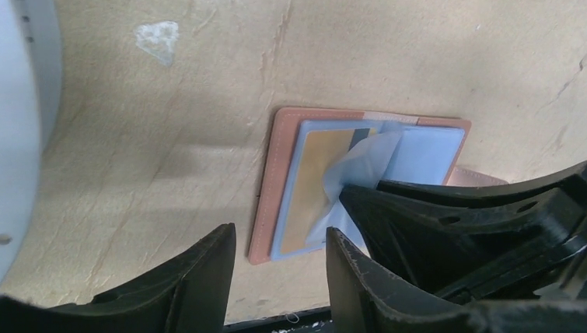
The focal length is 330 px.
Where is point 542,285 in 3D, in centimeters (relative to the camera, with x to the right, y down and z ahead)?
(8.8, 4.2, 11.4)

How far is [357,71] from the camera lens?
18.5 cm

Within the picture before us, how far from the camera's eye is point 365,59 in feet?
0.602

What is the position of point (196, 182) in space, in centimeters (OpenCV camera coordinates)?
(-5.0, 0.8, 17.2)

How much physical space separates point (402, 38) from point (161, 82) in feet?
0.429

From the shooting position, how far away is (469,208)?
153 millimetres

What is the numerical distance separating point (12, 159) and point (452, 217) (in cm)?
15.7

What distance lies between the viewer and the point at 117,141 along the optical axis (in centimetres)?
14.5

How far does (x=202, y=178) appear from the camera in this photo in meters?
0.172

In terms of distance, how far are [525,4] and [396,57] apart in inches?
4.29

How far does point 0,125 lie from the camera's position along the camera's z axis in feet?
0.227

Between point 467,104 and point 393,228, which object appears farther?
point 467,104

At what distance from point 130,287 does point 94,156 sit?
86 mm

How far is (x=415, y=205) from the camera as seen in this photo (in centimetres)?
17.2

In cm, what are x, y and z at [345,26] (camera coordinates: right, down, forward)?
(2.6, -7.0, 16.9)

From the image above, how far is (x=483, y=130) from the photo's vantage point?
0.267m

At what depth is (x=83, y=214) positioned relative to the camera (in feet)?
0.501

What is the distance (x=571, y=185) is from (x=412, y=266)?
76 mm

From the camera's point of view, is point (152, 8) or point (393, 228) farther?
point (393, 228)

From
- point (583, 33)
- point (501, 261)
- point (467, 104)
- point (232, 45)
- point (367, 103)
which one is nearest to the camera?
point (501, 261)

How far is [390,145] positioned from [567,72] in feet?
0.646

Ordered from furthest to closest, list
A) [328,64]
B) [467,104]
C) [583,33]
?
[583,33]
[467,104]
[328,64]

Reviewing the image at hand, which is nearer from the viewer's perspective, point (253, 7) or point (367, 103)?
point (253, 7)
